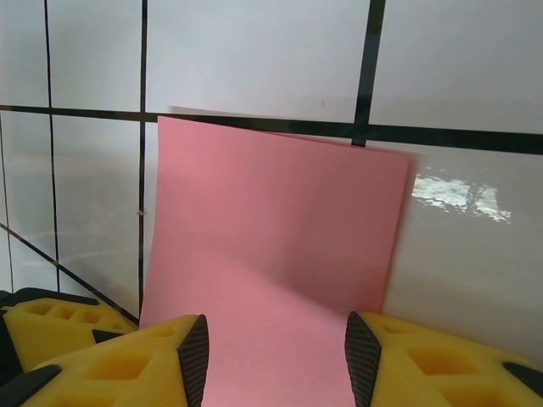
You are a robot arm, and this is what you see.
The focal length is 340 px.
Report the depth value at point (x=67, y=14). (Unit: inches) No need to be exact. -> About 7 inches.
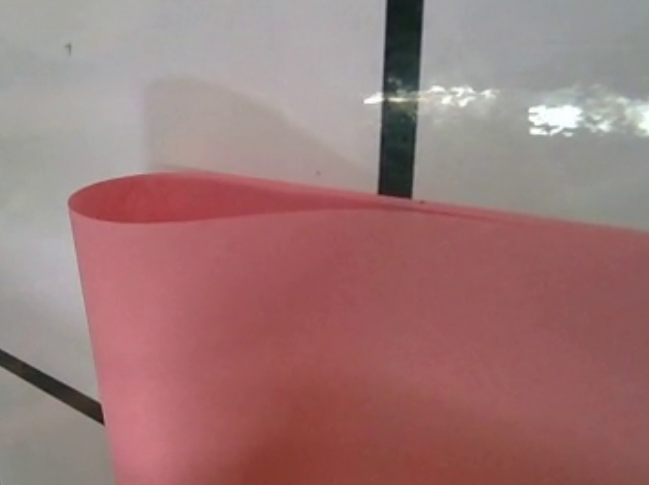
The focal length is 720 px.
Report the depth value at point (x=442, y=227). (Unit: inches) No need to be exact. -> About 3 inches.
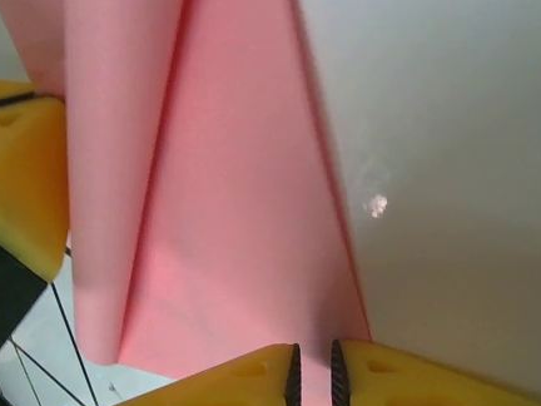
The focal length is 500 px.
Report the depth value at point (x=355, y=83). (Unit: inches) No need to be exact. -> About 3 inches.
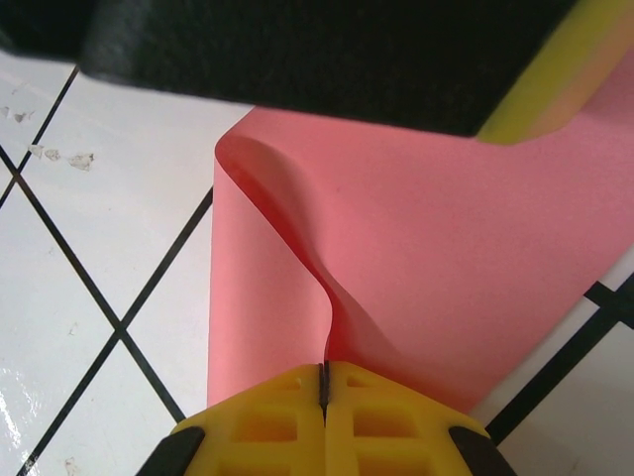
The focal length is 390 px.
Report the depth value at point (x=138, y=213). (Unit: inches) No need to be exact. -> About 5 inches.
